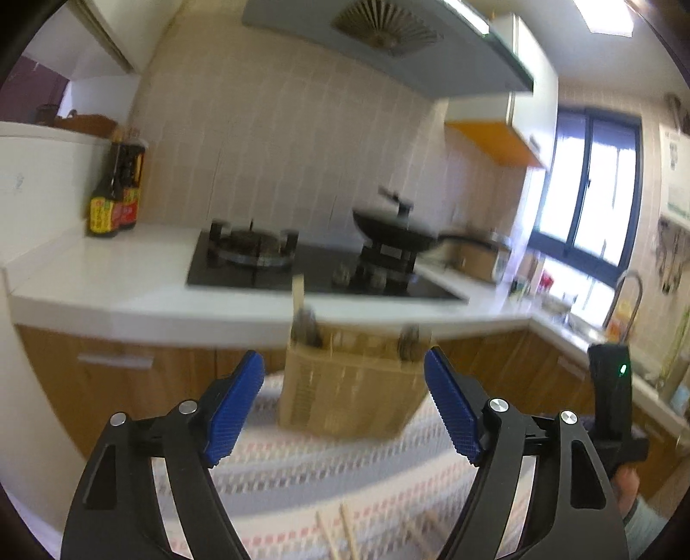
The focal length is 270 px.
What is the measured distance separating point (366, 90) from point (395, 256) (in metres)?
0.676

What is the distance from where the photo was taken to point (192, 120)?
62.4cm

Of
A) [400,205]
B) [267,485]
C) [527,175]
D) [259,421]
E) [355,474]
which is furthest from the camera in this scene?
[527,175]

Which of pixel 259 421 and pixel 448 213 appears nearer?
pixel 259 421

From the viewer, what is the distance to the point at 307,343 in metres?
0.312

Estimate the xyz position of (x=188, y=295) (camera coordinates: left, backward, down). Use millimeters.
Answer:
(236, -351, 15)

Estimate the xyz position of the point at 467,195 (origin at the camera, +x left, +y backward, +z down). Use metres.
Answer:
(-0.654, -1.257, -0.485)

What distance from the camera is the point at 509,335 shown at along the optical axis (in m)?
0.830

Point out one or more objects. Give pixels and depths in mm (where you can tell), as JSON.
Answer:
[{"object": "striped cloth", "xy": [302, 474], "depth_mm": 256}, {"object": "black gas hob", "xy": [302, 267], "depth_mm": 621}, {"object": "sink tap", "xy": [640, 288]}, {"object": "beige slotted utensil holder", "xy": [345, 388], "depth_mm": 282}, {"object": "white counter", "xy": [108, 280]}]

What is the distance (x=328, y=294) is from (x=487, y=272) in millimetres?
935

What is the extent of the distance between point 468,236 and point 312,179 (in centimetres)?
57.8

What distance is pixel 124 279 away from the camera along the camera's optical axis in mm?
324

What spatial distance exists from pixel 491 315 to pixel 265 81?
1.038 m

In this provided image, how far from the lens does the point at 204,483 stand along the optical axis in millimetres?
45

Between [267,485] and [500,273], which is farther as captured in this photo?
[500,273]

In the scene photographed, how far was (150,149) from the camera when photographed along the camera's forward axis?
0.594 metres

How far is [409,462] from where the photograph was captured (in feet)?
0.994

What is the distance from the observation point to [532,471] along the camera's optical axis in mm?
282
